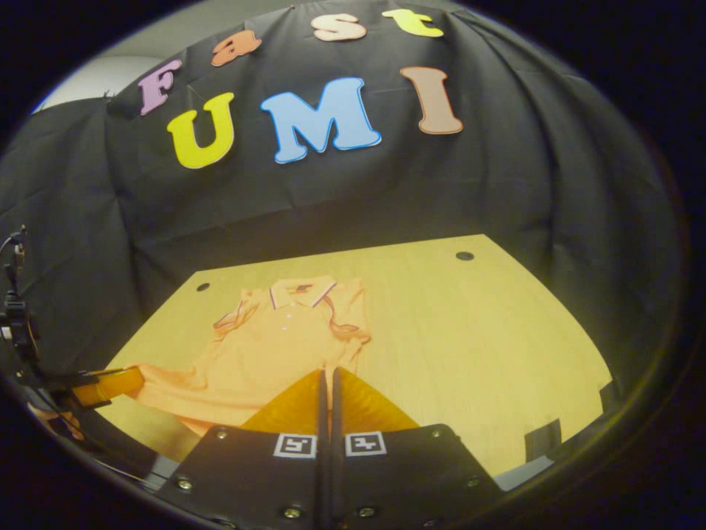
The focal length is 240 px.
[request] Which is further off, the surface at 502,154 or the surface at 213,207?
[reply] the surface at 213,207
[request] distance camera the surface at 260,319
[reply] 48.2 centimeters
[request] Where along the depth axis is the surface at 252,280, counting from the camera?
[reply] 66.1 centimeters
